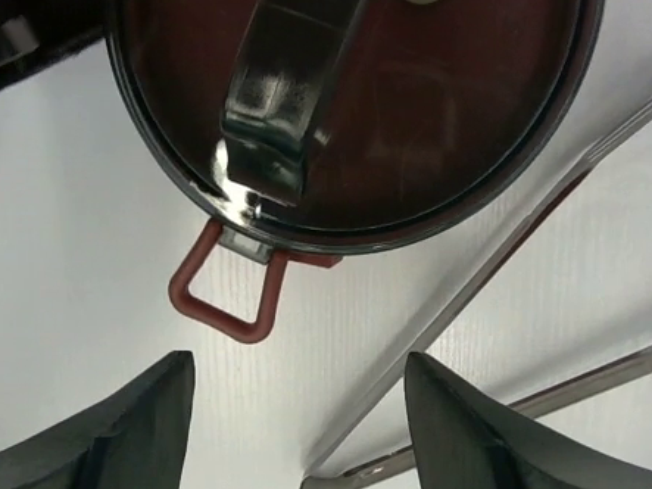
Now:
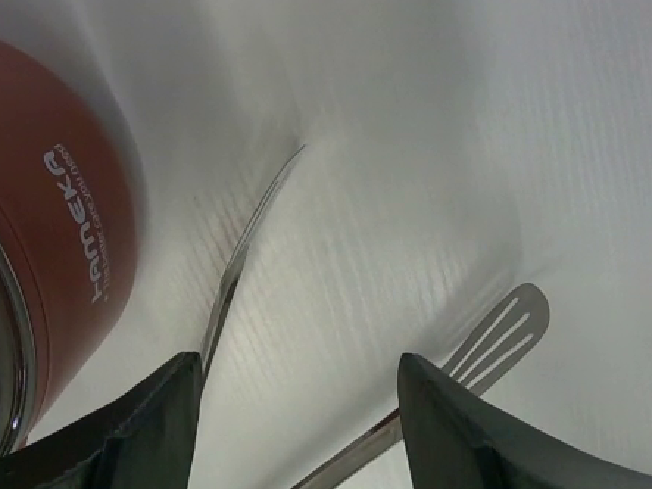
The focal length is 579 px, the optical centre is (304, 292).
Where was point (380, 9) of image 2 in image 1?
out of view
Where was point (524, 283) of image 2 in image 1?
out of view
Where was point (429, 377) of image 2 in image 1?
on the gripper
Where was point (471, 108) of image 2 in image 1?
out of view
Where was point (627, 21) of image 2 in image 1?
out of view
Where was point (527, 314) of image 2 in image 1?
out of view
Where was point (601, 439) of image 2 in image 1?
out of view
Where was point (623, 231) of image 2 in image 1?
out of view
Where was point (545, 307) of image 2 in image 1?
out of view
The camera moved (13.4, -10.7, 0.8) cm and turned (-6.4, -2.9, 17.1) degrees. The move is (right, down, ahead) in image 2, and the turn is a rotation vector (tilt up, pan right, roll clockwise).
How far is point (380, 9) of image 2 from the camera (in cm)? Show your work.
Match in image 1: out of view, so can't triangulate
Depth by eye ≈ 19.6 cm
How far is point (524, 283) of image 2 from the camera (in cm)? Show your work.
Match in image 1: out of view, so can't triangulate
Depth by eye ≈ 23.1 cm
